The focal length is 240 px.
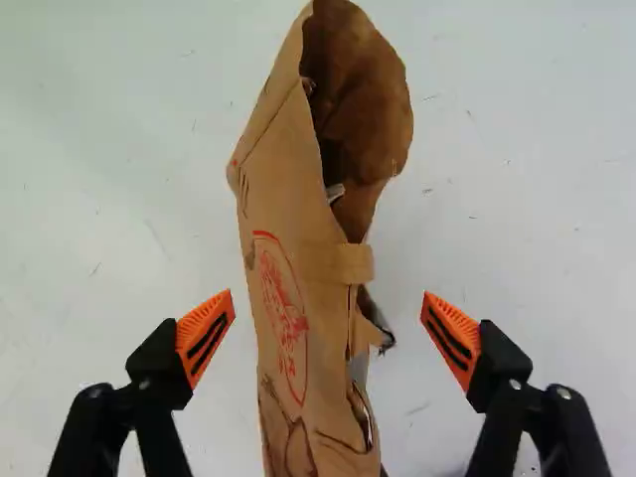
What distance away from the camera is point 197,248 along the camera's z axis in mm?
414

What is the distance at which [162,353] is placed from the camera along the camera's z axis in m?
0.113

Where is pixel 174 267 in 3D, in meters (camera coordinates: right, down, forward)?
(-0.268, 0.034, 0.416)

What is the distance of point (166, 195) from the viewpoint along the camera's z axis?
0.406 m

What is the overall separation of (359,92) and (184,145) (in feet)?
1.249

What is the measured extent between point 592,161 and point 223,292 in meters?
0.639

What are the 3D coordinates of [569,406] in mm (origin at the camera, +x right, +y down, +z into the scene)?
(99, 65, 92)

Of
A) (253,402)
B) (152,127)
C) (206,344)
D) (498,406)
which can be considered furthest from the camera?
(253,402)

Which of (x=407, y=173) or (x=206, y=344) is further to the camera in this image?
(x=407, y=173)

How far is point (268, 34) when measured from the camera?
388mm

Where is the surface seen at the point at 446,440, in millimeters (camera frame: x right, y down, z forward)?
(237, 380, 459)

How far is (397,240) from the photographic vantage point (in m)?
0.420

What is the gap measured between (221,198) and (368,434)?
0.396 metres

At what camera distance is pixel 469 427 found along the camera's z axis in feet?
1.502

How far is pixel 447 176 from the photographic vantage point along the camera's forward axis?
41.2 cm

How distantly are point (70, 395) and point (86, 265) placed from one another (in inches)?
10.20

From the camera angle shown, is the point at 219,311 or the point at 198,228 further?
the point at 198,228

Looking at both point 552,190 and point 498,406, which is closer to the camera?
point 498,406

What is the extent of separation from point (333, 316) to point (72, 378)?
612mm

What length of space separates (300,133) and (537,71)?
538 millimetres

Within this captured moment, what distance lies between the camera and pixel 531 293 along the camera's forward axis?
0.434 m

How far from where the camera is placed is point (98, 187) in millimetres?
403

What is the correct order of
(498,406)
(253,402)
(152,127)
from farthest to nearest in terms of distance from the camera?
(253,402)
(152,127)
(498,406)
